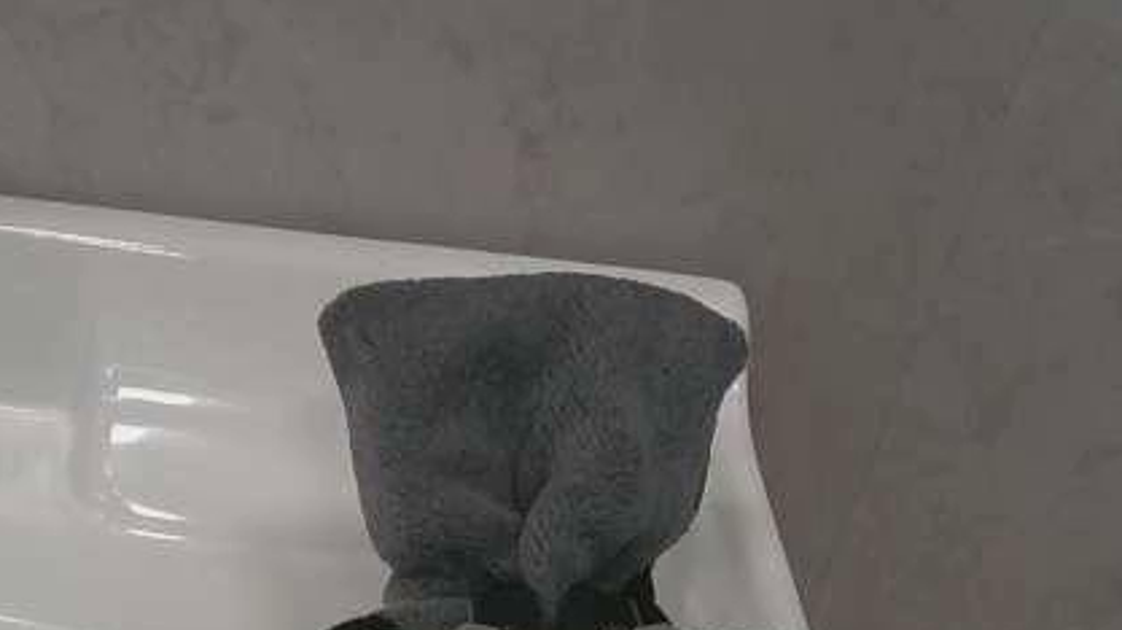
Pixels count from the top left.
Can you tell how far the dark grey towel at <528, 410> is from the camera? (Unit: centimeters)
22.8 cm.

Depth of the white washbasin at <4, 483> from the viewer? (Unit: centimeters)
33.7 cm.

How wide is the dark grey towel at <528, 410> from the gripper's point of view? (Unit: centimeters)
7.8 cm.

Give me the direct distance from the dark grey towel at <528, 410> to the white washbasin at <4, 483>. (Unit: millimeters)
200 mm.

